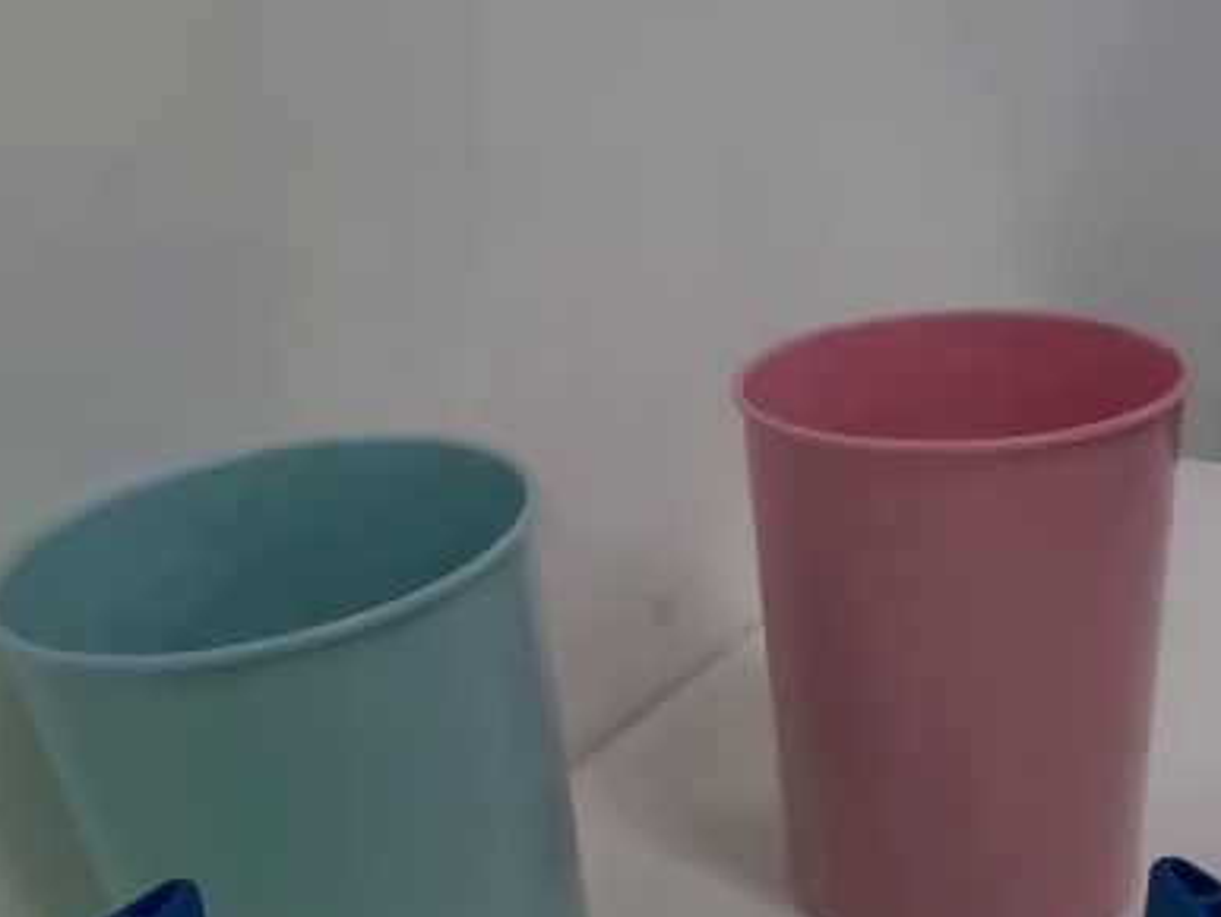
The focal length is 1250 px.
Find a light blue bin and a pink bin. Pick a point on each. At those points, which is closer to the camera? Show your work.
Light blue bin: pixel (330, 864), depth ≈ 34.7 cm
Pink bin: pixel (966, 646), depth ≈ 42.7 cm
Comparison: 34.7 < 42.7
Answer: light blue bin
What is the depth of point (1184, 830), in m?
0.56
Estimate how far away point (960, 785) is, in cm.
45.2
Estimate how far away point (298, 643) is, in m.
0.32
